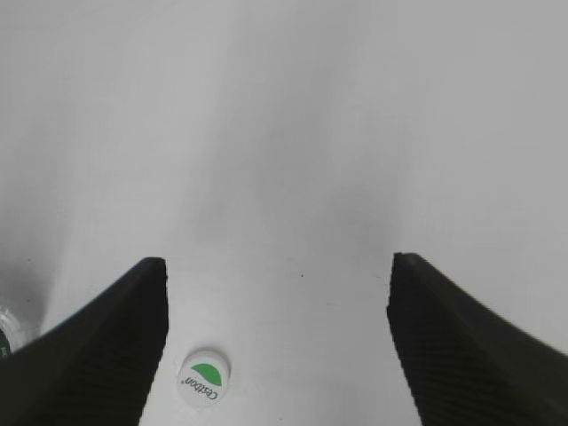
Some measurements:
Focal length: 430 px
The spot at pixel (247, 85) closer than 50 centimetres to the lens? yes
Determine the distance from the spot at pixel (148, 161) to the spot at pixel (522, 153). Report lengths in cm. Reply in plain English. Taking depth into account, the spot at pixel (148, 161) and the spot at pixel (522, 153) are 25.4 centimetres apart.
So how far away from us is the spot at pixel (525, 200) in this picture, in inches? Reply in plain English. The camera sees the spot at pixel (525, 200) at a depth of 11.9 inches.
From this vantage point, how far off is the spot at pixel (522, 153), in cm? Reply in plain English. The spot at pixel (522, 153) appears at a camera distance of 30.5 centimetres.
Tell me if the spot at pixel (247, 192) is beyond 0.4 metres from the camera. no
